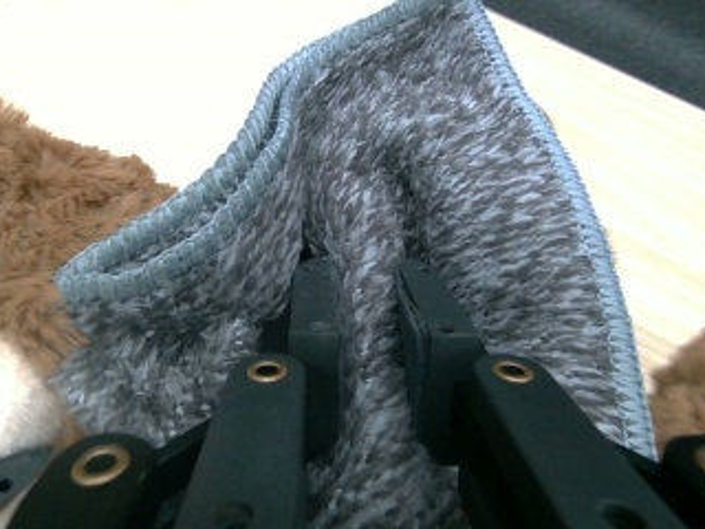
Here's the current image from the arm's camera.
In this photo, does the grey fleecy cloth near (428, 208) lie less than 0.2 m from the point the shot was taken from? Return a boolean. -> true
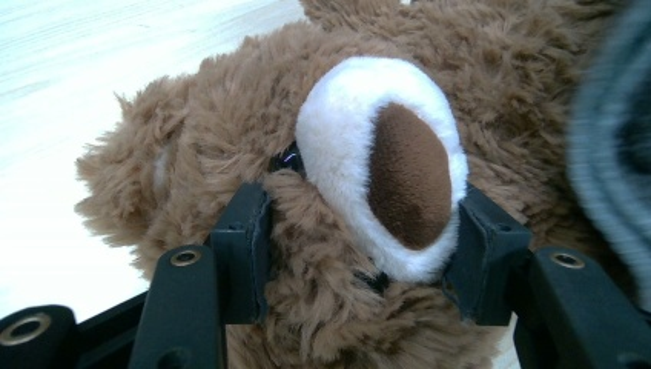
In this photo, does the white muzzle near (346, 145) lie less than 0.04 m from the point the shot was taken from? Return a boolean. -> false
